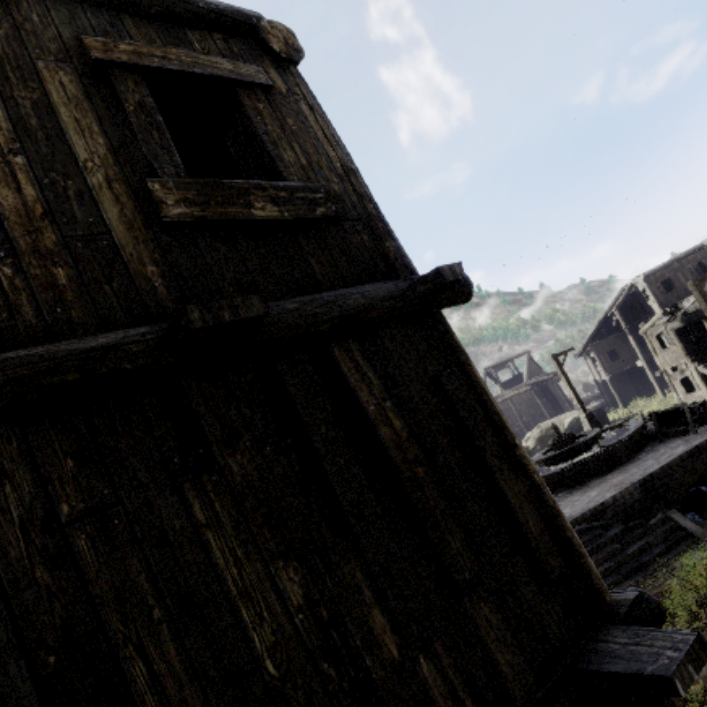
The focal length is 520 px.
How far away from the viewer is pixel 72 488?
7.40 ft

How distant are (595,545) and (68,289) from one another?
14.9m

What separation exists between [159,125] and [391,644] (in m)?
3.40

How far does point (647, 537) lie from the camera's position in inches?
547

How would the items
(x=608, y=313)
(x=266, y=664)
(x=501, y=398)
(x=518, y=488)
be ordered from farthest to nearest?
(x=501, y=398), (x=608, y=313), (x=518, y=488), (x=266, y=664)

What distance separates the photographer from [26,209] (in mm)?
2754

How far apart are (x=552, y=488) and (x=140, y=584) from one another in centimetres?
1933

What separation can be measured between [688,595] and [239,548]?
1206 centimetres

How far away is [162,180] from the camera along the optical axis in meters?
3.16

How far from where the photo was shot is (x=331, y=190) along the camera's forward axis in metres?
4.07

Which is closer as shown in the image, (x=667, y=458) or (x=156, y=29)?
(x=156, y=29)

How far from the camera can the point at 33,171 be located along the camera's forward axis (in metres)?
2.87

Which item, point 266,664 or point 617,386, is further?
point 617,386

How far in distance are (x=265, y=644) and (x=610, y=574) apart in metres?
13.8

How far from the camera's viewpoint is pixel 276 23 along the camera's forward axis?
452 cm

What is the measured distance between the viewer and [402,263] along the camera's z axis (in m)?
4.08

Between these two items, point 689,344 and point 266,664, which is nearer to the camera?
point 266,664

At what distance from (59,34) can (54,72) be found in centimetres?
36

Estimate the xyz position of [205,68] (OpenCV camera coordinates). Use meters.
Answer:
(-1.06, -2.04, 3.77)

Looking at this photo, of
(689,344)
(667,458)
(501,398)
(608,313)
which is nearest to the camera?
(667,458)

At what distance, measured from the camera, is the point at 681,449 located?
16533 millimetres

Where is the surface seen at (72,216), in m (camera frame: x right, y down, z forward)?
(-1.52, -0.74, 2.86)

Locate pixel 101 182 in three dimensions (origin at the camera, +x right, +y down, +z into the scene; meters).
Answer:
(-1.45, -0.98, 3.05)
